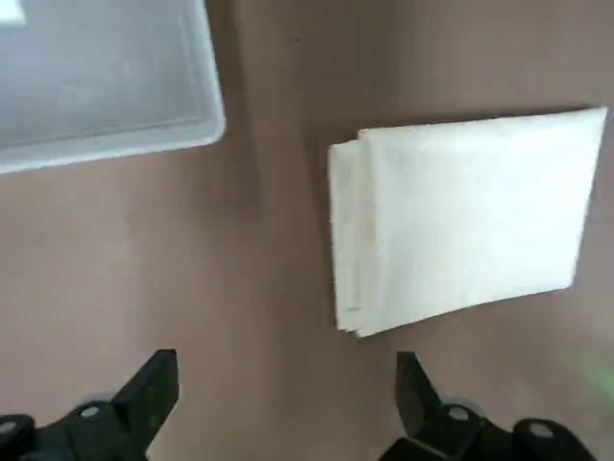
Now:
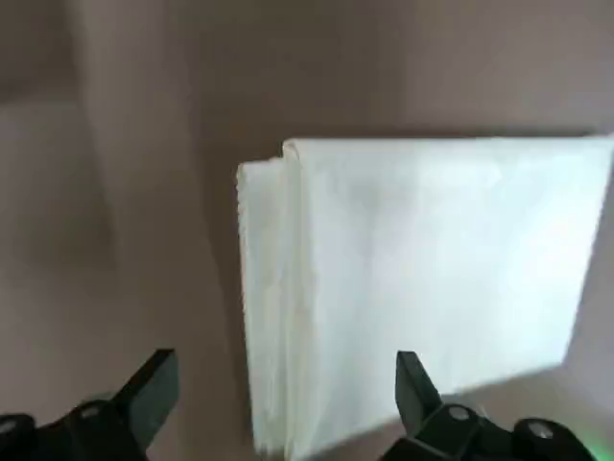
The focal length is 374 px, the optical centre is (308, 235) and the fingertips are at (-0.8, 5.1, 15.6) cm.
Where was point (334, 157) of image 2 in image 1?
[390, 139]
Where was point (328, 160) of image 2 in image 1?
[386, 141]
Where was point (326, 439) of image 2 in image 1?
[386, 325]
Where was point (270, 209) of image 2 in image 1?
[349, 172]
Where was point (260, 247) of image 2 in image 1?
[343, 195]
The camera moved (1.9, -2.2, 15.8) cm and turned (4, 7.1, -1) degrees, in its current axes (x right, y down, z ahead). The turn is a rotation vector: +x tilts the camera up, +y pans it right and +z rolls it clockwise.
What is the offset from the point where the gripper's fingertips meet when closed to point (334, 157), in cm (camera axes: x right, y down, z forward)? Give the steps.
Same point in image 1: (390, 139)
Lens distortion: small, but there's too little parallax to triangulate reliably
Depth ≈ 24.6 cm
Right of the camera = (x - centre x) * depth / focal length = (334 - 308) * 24.6 / 374 = 1.7 cm
Down from the camera = (y - centre y) * depth / focal length = (157 - 235) * 24.6 / 374 = -5.1 cm
From the fingertips = (right, down, depth) - fingertips = (1.7, -5.1, 24.6) - (-0.8, 5.1, 15.6) = (2.5, -10.2, 9.0) cm
Between the fingers? no
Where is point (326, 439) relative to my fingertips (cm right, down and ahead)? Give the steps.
Same point in image 1: (386, 325)
Lens distortion: small
Corrected for the turn = (386, 325) rotated by (-4, -7.1, 1) degrees = (338, 352)
Parallax in y = 352 - 439 = -87 px
Pixels from centre = 352 - 235 = 117 px
Depth = (focal length * move down - pixels from centre * move ahead) / parallax = (374 * (-2.2) - 117 * 15.8) / (-87) = (-822.8 - 1848.6) / (-87) = -2671.4 / (-87) = 30.7 cm
Right of the camera ≈ 1.5 cm
Down from the camera ≈ 16.9 cm
From the fingertips = (right, down, depth) - fingertips = (1.5, 16.9, 30.7) - (-0.8, 5.1, 15.6) = (2.3, 11.8, 15.1) cm
Between the fingers? no
